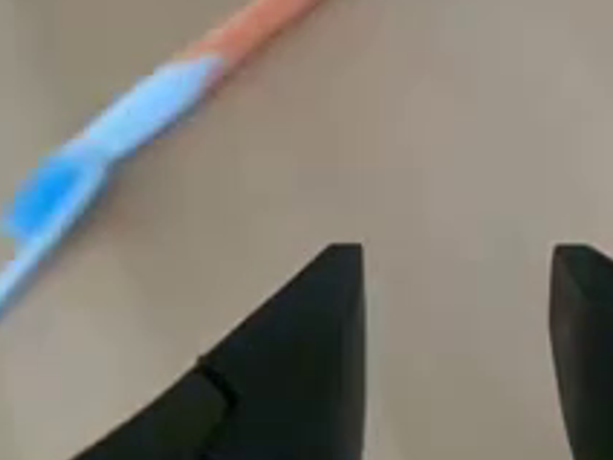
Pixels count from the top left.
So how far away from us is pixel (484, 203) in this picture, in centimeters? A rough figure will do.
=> 23 cm
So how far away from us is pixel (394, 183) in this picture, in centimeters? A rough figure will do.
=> 24 cm
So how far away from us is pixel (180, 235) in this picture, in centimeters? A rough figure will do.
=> 26 cm
